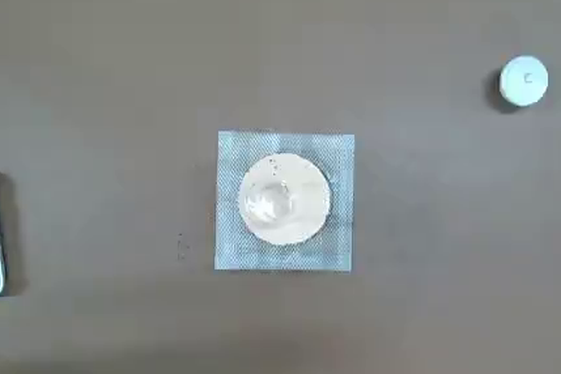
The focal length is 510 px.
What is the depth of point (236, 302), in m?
0.602
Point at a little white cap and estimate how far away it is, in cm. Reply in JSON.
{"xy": [522, 76], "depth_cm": 54.1}
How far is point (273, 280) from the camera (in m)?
0.599
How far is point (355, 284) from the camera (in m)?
0.598
